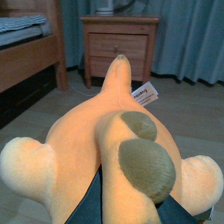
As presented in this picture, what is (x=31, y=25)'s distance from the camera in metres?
1.012

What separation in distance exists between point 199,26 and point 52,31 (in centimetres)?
97.8

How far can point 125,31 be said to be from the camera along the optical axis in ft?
4.027

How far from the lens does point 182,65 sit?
1.407m

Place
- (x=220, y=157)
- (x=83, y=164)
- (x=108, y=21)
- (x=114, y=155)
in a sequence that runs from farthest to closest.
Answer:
(x=108, y=21)
(x=220, y=157)
(x=83, y=164)
(x=114, y=155)

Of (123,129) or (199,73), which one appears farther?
(199,73)

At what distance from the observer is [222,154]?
84.4 centimetres

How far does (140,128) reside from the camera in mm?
74

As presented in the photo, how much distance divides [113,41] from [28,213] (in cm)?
110.2

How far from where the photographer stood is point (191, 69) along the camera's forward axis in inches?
56.25

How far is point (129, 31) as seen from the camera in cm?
122.6

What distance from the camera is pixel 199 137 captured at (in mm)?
925

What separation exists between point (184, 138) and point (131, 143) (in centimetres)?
93.0

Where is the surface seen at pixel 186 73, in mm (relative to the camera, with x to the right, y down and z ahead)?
(578, -294, 1461)

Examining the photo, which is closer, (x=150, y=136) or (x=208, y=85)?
(x=150, y=136)

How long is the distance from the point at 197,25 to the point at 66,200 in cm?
147.3

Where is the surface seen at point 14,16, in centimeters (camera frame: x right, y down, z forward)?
(-63.0, -61.6, 116.3)

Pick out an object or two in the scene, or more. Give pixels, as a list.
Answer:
- orange plush toy (89, 140)
